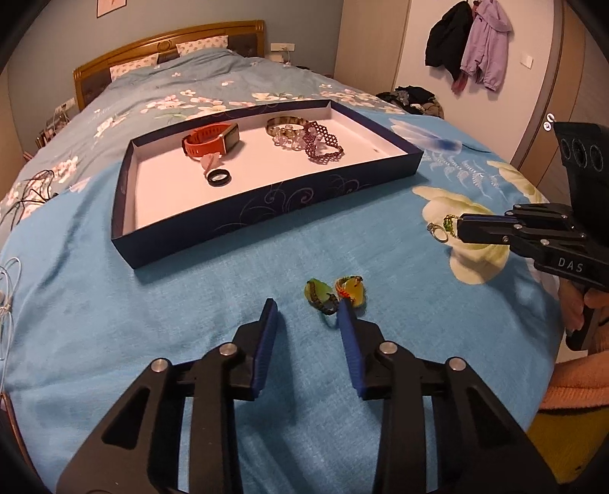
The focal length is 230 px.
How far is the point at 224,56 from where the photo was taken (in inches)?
49.59

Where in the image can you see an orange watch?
(211, 138)

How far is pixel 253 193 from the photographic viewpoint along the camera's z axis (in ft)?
0.496

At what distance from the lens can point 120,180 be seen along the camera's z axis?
156 millimetres

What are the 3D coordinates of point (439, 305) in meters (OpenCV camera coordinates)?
(0.092, 0.042, 0.140)

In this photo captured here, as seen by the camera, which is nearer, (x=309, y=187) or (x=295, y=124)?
(x=309, y=187)

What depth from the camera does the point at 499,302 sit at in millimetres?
142

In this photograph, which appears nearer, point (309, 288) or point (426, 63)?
point (309, 288)

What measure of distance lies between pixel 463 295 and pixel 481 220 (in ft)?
0.189

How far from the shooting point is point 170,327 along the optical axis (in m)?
0.115

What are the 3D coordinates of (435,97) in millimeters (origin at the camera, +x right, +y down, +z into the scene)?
(979, -1124, 1325)

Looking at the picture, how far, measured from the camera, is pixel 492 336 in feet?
0.407

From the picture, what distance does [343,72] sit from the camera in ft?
6.692

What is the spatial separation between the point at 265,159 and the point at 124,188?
14.7 cm

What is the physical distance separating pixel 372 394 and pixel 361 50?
8.524 feet

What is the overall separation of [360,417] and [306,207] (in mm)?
156

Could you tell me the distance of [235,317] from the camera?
0.125 meters

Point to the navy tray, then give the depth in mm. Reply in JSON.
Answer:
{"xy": [266, 201], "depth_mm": 163}

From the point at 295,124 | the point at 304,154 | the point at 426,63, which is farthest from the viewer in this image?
the point at 426,63
